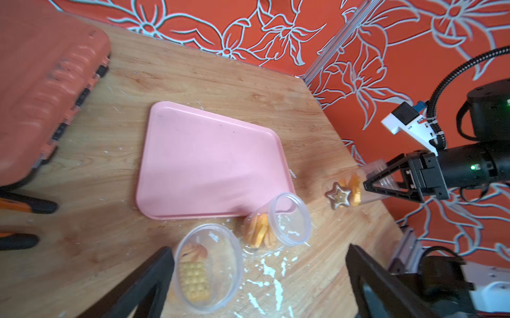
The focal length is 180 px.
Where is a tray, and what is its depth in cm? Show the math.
Location: (215, 168)
Endpoints: (142, 156), (292, 182)
Apparent span = √((292 - 142)² + (182 - 156)²) = 152 px
Real span ≈ 31.6 cm
Distance = focal length · real span / apparent span = 180 · 31.6 / 152 = 37.4 cm
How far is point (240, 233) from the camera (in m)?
0.312
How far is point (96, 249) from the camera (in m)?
0.211
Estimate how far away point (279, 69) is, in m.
0.789
